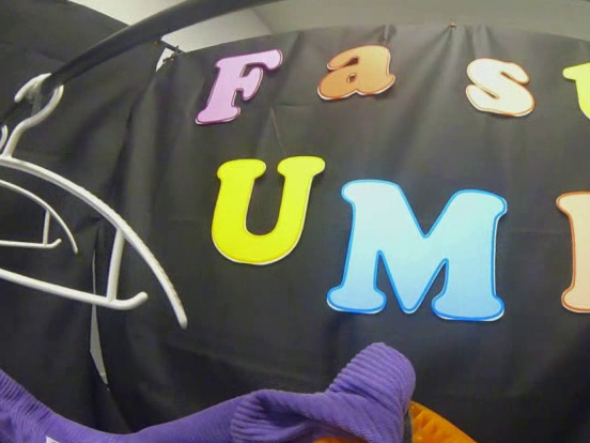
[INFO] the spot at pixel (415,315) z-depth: 606 millimetres
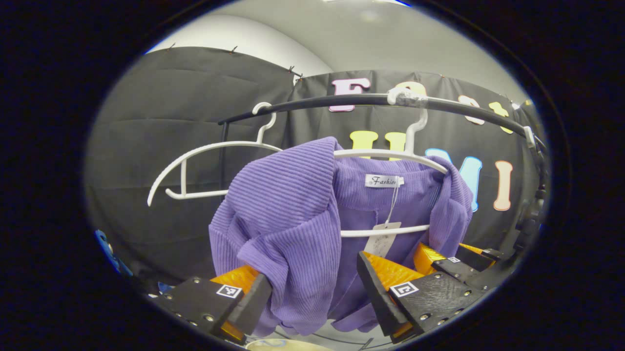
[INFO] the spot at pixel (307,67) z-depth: 1415 millimetres
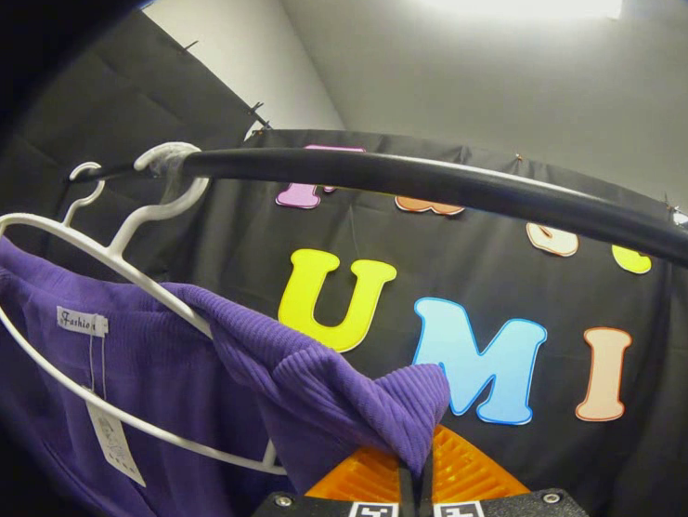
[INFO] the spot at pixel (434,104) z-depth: 2130 millimetres
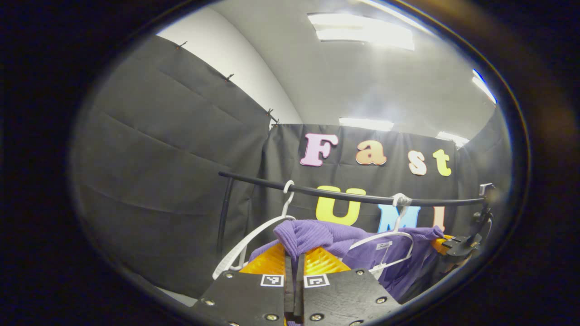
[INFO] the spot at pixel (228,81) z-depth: 917 millimetres
